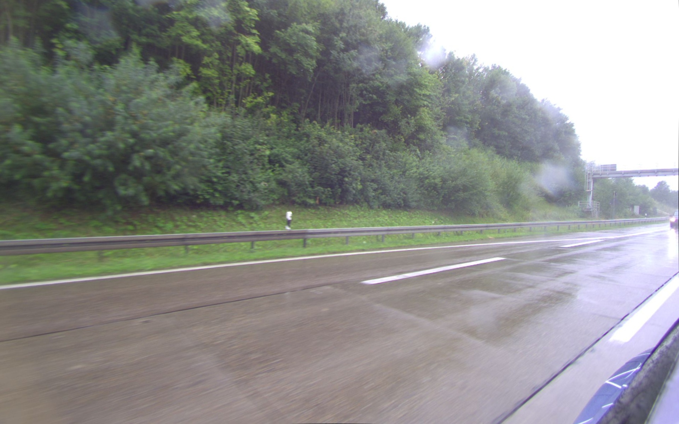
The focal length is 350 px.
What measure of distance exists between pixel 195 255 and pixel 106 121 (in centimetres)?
615

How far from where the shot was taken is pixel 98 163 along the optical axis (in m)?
11.0

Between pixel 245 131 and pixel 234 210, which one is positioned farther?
pixel 245 131

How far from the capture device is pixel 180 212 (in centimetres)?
1370

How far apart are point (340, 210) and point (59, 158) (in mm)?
12034

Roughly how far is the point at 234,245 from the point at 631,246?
15860 millimetres

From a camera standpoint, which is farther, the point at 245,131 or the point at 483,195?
the point at 483,195

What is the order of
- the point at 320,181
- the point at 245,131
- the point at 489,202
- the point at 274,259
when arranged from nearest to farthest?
the point at 274,259 < the point at 245,131 < the point at 320,181 < the point at 489,202

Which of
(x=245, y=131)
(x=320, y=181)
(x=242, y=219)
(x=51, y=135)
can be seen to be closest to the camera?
(x=51, y=135)

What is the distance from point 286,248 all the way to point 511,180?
27980mm

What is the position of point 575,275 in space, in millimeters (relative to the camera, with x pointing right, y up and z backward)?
(5443, -1474, -7929)

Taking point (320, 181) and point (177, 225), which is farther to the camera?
point (320, 181)

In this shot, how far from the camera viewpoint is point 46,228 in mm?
10505

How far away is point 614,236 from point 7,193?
27532 mm

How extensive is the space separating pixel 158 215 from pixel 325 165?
807 centimetres

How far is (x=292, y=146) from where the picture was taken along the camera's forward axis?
63.8 feet

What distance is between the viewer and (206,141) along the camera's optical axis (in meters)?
13.7

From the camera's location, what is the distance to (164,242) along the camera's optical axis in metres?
9.04

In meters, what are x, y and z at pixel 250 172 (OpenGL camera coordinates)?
(-3.74, 1.53, -15.55)

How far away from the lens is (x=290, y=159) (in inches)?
699

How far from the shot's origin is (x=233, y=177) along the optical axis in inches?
557

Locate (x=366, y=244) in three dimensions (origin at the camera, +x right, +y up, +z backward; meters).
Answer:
(1.19, -1.32, -13.33)

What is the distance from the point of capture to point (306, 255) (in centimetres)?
1087
